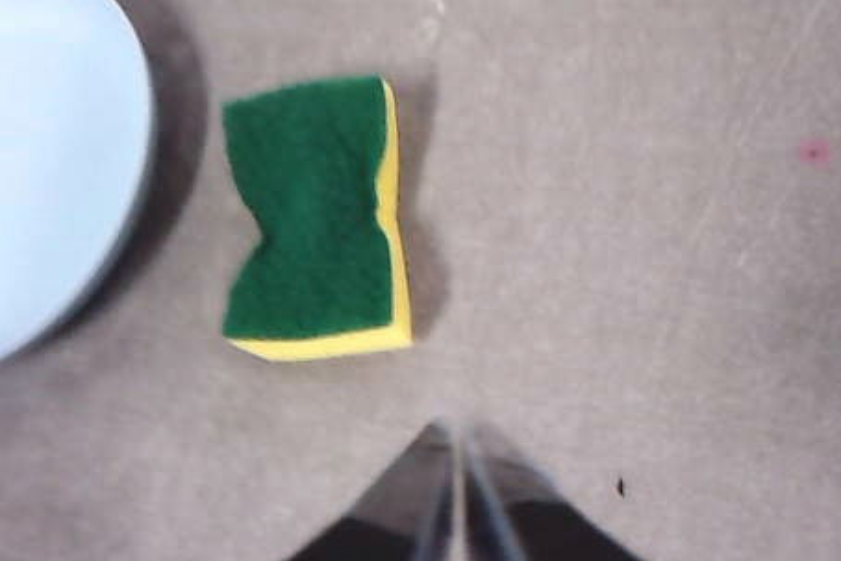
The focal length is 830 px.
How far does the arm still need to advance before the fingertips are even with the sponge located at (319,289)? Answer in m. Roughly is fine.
approximately 0.16 m
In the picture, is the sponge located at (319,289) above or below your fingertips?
above
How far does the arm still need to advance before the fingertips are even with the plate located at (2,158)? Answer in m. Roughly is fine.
approximately 0.27 m
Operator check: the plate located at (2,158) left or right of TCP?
left
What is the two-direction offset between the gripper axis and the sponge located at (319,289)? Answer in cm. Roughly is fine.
left 5 cm and down 4 cm
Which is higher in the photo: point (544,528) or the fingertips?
the fingertips
